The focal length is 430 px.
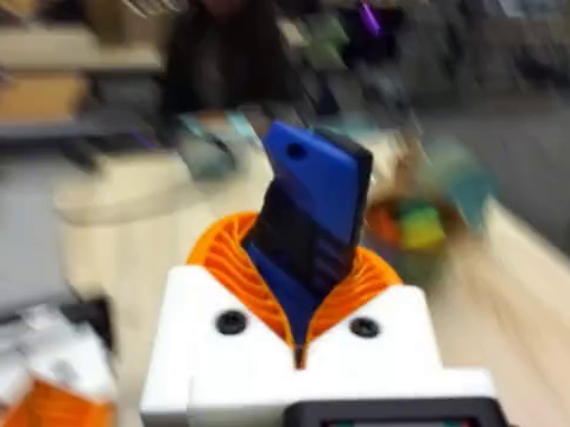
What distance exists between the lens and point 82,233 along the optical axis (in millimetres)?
679

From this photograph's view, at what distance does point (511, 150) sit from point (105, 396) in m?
3.511

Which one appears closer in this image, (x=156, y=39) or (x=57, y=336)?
(x=57, y=336)

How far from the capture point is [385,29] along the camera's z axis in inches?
174.11

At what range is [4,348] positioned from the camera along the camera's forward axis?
25.9cm

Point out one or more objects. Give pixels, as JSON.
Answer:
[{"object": "screwdriver", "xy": [310, 214]}]

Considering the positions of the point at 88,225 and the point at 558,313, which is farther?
the point at 88,225

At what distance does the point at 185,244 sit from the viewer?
0.660 metres

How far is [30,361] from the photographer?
262mm

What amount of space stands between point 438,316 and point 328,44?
222.6cm

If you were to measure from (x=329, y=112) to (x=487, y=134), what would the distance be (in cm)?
171.7

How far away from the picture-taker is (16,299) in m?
0.284

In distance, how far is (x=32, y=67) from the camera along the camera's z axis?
1.886 meters

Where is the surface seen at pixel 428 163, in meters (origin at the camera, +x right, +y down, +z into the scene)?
(0.232, -0.082, 0.702)

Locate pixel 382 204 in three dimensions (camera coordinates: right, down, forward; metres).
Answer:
(0.142, -0.013, 0.629)

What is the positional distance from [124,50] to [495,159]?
2.508 metres

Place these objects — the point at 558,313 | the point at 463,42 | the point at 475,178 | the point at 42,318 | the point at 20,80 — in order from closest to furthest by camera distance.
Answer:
the point at 42,318
the point at 558,313
the point at 475,178
the point at 20,80
the point at 463,42

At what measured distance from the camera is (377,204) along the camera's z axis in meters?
0.622
